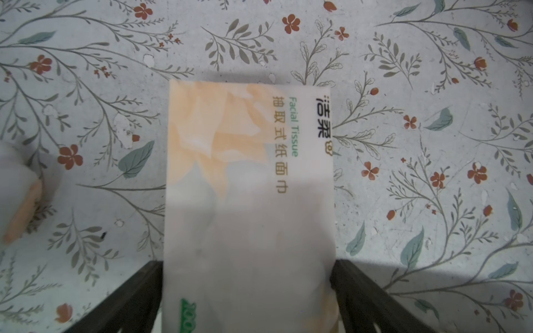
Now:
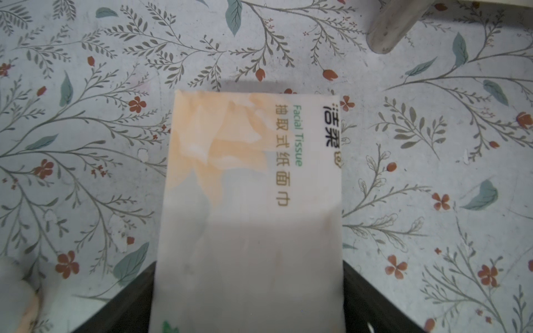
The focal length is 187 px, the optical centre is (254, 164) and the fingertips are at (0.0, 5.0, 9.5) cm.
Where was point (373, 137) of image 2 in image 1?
[362, 65]
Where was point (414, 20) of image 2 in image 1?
out of view
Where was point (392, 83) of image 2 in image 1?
[382, 21]
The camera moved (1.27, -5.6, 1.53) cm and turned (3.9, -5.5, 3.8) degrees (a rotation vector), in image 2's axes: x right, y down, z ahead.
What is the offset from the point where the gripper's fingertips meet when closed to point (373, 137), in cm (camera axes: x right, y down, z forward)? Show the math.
Match in image 1: (362, 65)
Lens distortion: small
Without the rotation = (362, 65) rotated by (-3.9, 5.5, -3.8) degrees = (376, 68)
Disparity in y = 68 - 137 = -69 px
Pixels from centre = 68 - 164 = -96 px
Depth = (focal length * move down - pixels from centre * move ahead) / disparity = (187 * (-5.6) - (-96) * 1.53) / (-69) = (-1047.2 - (-146.88)) / (-69) = -900.32 / (-69) = 13.0 cm
Right of the camera ~ 8.4 cm
Down from the camera ~ -1.8 cm
Offset = (right, down, depth) - fingertips = (8.4, -1.8, 13.0) - (0.0, 5.0, 9.5) = (8.4, -6.8, 3.5) cm
Would closing now pinch that exact spot? no
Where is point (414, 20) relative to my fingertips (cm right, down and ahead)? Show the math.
Match in image 1: out of view, so can't triangulate
Depth by eye ~ 12.4 cm
Right of the camera ~ 10.8 cm
Down from the camera ~ -9.0 cm
Offset = (right, down, depth) - fingertips = (10.8, -9.0, 12.4) - (0.0, 5.0, 9.5) = (10.8, -14.0, 2.9) cm
Would closing now pinch that exact spot? no
